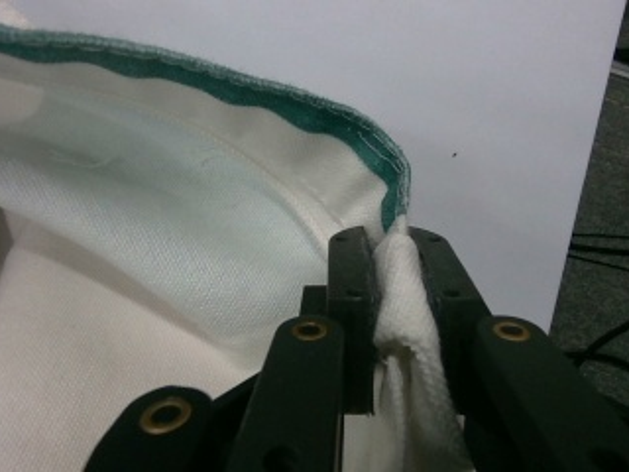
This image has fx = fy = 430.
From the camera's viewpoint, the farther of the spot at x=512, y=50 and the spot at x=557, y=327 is the spot at x=557, y=327.
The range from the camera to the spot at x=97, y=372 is 13.4 cm.
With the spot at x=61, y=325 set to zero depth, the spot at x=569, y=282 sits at 64.1 cm.
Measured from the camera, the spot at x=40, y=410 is 12.8 cm away.
